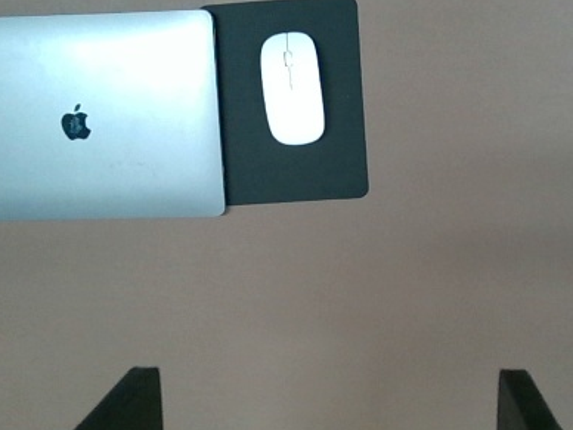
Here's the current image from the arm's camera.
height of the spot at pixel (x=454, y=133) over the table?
0.0 centimetres.
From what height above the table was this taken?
60.3 centimetres.
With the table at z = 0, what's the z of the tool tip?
45.0 centimetres.
